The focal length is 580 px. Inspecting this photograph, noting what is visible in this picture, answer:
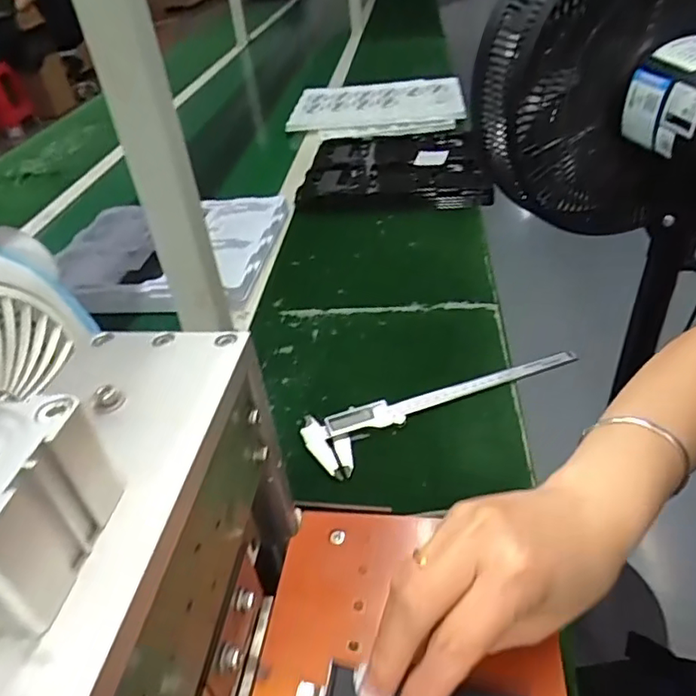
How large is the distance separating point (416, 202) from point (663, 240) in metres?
0.389

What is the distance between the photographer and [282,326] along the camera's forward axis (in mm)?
683

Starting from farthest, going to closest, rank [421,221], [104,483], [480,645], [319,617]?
[421,221], [319,617], [480,645], [104,483]

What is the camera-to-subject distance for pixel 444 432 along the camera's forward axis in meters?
0.534

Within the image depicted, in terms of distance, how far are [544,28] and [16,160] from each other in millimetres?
1117

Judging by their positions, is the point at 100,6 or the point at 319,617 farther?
the point at 100,6

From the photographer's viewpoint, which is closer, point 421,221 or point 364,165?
point 421,221

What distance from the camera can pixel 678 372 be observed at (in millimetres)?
361

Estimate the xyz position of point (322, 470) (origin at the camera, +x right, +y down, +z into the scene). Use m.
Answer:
(-0.023, 0.107, 0.503)

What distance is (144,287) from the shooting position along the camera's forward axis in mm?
730

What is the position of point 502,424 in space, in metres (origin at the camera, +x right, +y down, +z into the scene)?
(0.147, 0.073, 0.548)

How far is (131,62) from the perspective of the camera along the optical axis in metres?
0.447

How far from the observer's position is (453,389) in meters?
0.564

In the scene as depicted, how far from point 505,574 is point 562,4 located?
21.90 inches

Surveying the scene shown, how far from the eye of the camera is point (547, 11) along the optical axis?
550 mm

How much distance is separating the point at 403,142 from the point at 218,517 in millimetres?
1025

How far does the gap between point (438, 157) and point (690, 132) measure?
0.552 m

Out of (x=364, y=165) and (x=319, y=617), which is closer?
(x=319, y=617)

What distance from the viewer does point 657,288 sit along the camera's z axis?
0.681 metres

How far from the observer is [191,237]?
0.532 metres

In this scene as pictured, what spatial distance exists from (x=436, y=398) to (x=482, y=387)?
1.92 inches

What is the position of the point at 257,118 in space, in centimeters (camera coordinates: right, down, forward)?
(-34.5, -88.0, 221.5)

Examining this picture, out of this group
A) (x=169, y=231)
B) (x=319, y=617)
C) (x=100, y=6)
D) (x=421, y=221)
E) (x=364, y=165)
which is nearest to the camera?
(x=319, y=617)
